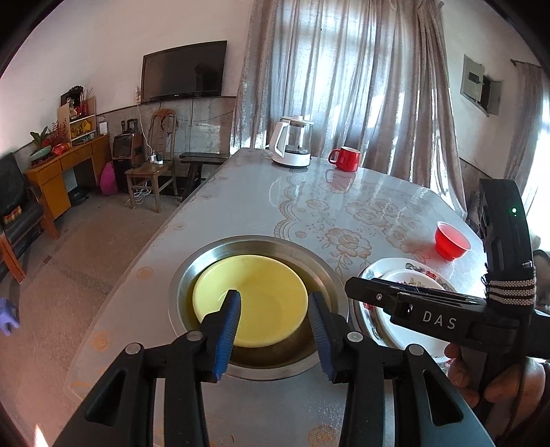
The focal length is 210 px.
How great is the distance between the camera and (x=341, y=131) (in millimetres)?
1640

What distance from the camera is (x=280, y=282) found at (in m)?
0.225

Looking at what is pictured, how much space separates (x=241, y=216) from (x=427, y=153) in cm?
186.2

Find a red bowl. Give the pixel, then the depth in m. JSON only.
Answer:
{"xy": [450, 241], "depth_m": 0.339}

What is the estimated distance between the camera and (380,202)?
55.3cm

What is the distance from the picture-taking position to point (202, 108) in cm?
169.5

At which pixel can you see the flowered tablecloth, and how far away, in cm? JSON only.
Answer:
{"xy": [309, 199], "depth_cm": 49.1}

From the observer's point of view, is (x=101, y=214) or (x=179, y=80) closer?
(x=179, y=80)

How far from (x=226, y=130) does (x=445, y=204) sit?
1.878m

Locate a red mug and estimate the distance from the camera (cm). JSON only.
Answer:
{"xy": [345, 158], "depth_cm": 71.9}

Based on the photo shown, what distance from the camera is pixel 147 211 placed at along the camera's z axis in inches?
69.99

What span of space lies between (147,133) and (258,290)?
2.385m

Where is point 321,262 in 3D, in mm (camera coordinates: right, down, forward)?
(55, 25, 239)

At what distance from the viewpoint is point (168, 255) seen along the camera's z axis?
0.285 meters

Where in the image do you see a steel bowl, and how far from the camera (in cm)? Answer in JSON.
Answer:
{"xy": [258, 241], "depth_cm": 25.8}

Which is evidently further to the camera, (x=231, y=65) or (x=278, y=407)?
(x=231, y=65)

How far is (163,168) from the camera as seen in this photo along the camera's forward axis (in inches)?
68.50

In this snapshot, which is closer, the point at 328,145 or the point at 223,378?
the point at 223,378

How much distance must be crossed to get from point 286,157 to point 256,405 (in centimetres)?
65.7

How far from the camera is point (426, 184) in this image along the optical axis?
146.4 cm

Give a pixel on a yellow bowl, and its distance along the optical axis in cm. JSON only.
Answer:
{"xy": [254, 275], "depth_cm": 23.5}

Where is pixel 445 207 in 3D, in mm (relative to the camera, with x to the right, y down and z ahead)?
(735, -141, 675)

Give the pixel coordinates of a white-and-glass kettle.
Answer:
(292,144)
